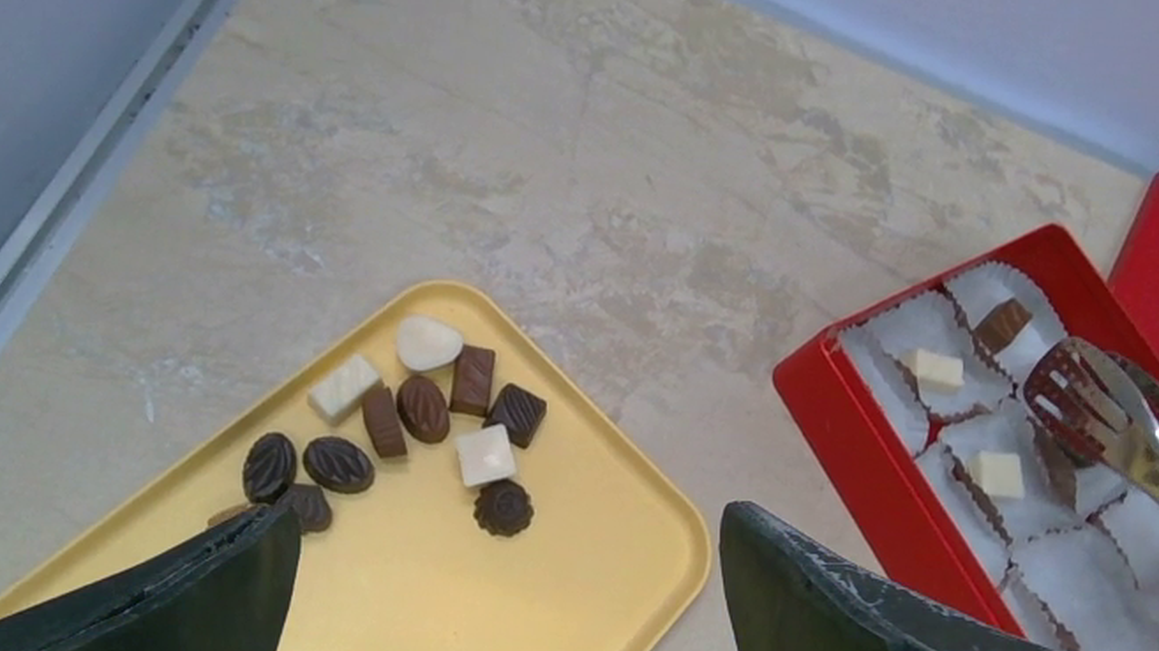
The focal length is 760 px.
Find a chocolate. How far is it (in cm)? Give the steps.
Pixel: (339, 468)
Opposite edges: (304, 456), (374, 474)
Size in pixels = sqrt((374 - 304)^2 + (474 - 456)^2) = 72 px
True size ≈ 3.4 cm
Distance from the camera = focal length * true size / size in pixels = 760 * 3.4 / 72 = 35.9 cm
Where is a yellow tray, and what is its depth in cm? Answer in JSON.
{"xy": [464, 641], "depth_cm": 36.2}
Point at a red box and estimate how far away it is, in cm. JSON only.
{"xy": [911, 533], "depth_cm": 39.3}
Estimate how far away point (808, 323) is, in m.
0.47
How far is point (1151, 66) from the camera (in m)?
0.54
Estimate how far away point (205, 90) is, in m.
0.44
